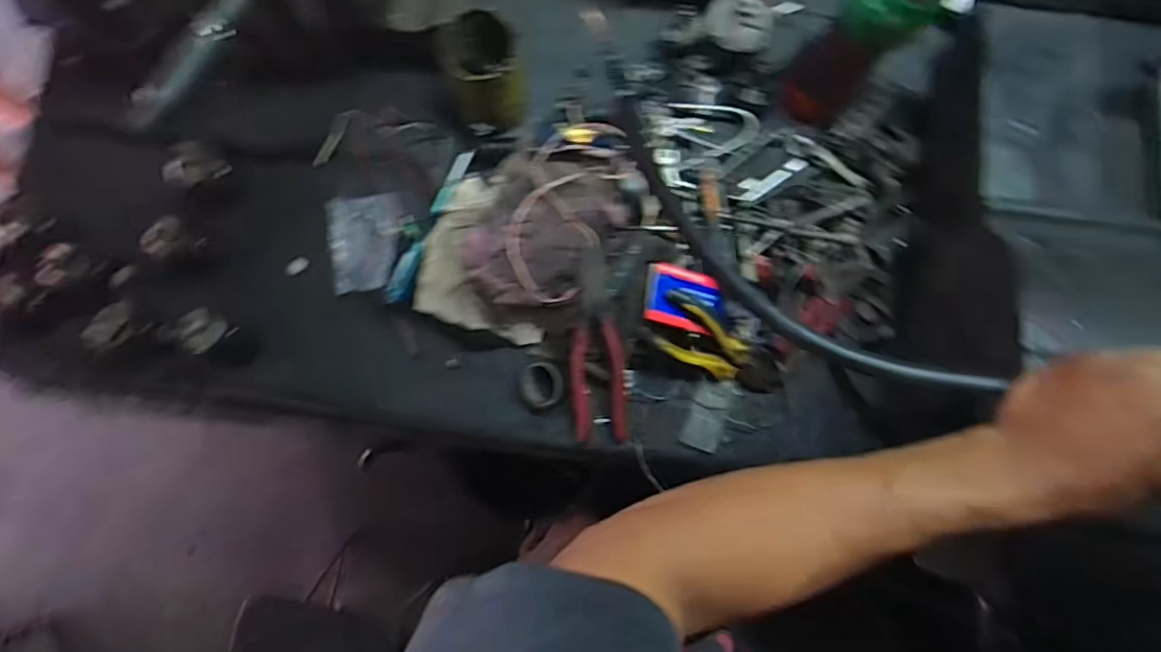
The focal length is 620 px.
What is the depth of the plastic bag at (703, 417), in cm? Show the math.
Opposite edges: (721, 381), (696, 450)
True span across the line of sight ≈ 7.6 cm
Span in the image = √((721 − 696)² + (450 − 381)²) = 73 px
Distance = focal length × true span ÷ span in the image = 620 × 7.6 ÷ 73 = 64.5 cm
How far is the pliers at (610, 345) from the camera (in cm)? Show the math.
Opposite edges: (582, 257), (591, 436)
True span across the line of sight ≈ 18.2 cm
Span in the image = √((591 − 582)² + (436 − 257)²) = 179 px
Distance = focal length × true span ÷ span in the image = 620 × 18.2 ÷ 179 = 63.0 cm
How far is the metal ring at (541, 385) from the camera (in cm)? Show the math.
Opposite edges: (541, 359), (541, 411)
True span across the line of sight ≈ 5.4 cm
Span in the image = 411 − 359 = 52 px
Distance = focal length × true span ÷ span in the image = 620 × 5.4 ÷ 52 = 64.4 cm
